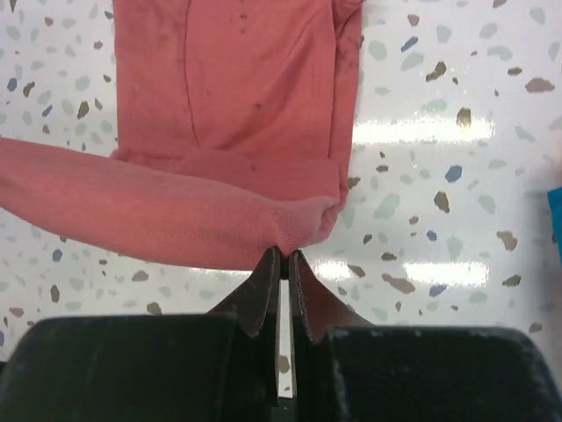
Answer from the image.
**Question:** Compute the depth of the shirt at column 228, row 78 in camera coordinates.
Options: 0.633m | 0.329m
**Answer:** 0.329m

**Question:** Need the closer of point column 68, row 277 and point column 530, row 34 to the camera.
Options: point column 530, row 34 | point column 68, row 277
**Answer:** point column 530, row 34

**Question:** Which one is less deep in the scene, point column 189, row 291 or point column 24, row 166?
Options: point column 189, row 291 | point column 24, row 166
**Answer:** point column 24, row 166

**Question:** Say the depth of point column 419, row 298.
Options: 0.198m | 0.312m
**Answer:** 0.312m

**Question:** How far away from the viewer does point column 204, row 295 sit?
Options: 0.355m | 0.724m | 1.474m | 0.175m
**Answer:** 0.355m

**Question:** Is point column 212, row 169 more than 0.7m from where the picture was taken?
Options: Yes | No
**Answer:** No

